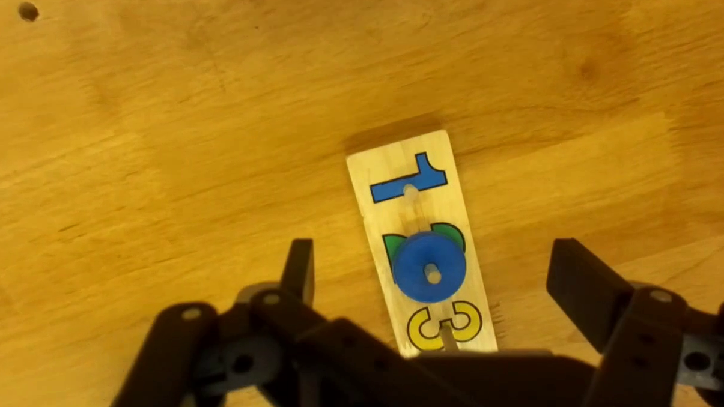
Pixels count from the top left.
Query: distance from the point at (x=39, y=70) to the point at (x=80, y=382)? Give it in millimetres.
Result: Approximately 176 millimetres
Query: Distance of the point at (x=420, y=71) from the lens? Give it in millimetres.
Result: Approximately 224 millimetres
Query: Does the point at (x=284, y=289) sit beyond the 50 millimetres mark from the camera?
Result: Yes
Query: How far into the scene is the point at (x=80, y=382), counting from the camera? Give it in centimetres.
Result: Approximately 25.6 centimetres
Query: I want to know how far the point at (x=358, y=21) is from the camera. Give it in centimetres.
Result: Approximately 21.8 centimetres
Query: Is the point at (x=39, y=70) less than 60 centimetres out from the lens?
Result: Yes
